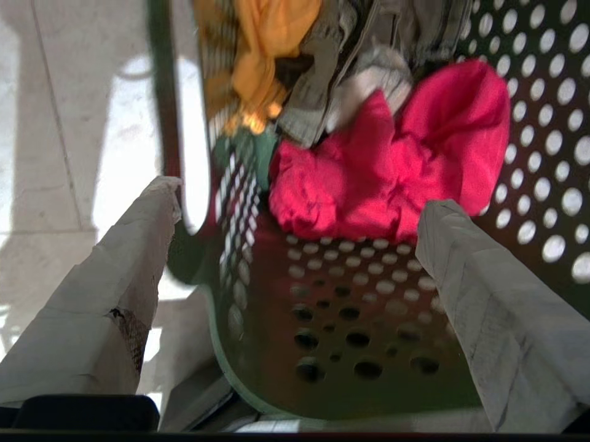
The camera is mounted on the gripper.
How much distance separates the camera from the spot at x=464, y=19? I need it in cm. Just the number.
41.0

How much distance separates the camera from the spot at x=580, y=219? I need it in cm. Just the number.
30.3

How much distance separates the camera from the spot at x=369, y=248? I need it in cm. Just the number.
40.0

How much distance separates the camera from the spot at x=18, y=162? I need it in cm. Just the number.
45.3

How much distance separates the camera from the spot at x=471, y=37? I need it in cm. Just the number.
40.1

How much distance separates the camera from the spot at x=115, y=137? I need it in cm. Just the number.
46.7

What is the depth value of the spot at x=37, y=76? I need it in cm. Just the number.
42.6

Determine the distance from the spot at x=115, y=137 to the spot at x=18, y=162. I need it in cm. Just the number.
11.9

